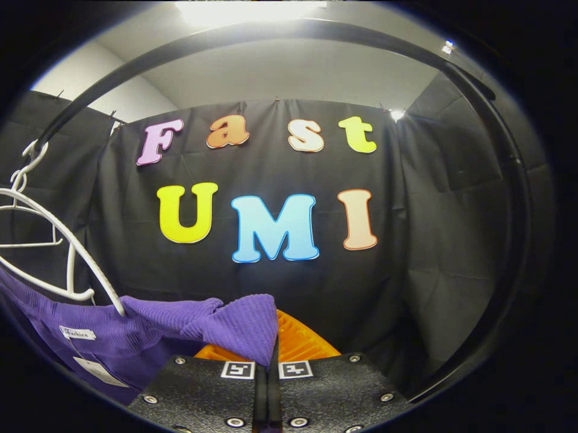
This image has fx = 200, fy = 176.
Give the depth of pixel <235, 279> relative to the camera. about 739 mm
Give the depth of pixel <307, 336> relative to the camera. about 97 mm
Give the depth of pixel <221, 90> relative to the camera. about 2146 mm
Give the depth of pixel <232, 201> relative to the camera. about 811 mm
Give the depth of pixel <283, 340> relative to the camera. about 92 mm
